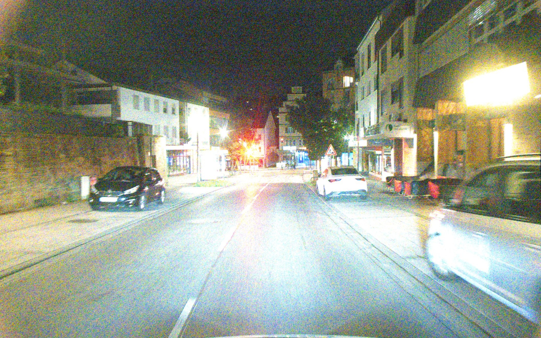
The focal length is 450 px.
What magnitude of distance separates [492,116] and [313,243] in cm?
1079

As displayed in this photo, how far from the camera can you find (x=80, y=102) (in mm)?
50518

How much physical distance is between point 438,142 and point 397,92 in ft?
27.6

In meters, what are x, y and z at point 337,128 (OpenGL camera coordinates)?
(4.80, 2.72, -34.87)

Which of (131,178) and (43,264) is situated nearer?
(43,264)

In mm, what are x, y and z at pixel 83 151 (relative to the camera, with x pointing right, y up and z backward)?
(-8584, 635, -20401)

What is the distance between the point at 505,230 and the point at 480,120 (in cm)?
1428

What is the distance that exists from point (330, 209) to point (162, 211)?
613cm

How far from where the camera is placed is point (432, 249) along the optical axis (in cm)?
634

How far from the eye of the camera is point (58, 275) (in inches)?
266

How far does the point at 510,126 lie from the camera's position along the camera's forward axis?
45.7 feet

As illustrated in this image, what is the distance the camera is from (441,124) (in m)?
21.2

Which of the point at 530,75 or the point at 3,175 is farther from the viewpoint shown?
the point at 3,175

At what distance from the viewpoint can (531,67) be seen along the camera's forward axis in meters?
10.4

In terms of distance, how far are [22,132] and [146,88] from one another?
1573 inches

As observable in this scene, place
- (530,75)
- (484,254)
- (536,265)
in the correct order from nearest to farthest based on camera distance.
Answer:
(536,265)
(484,254)
(530,75)

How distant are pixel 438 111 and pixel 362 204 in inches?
255

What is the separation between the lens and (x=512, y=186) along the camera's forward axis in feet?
14.8

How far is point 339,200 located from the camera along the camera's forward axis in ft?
65.6

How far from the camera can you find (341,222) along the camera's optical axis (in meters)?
13.2

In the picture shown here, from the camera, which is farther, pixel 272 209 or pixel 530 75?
pixel 272 209

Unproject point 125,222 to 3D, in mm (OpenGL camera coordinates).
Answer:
(-4291, -1526, -13077)

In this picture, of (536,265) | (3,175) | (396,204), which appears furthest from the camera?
(396,204)
